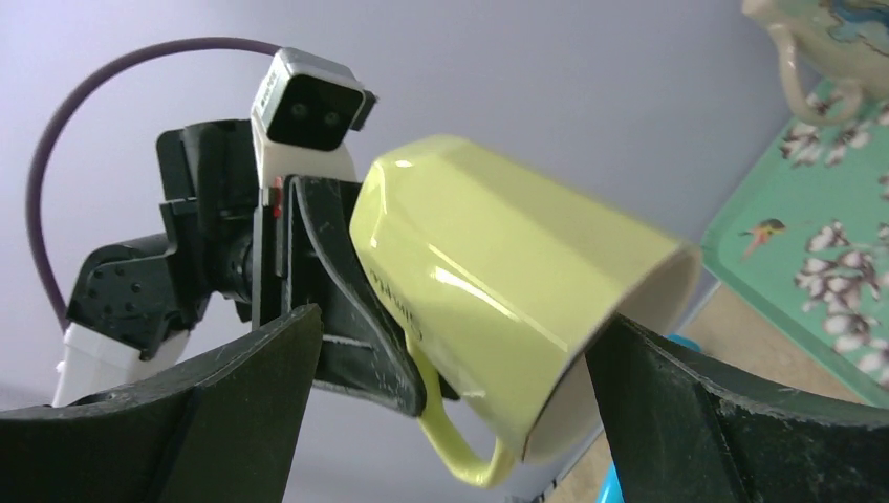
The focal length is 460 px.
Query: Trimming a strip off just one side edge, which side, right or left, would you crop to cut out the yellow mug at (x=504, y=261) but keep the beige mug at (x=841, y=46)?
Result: left
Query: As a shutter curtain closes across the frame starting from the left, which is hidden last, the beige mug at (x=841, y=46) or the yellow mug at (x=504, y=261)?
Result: the beige mug
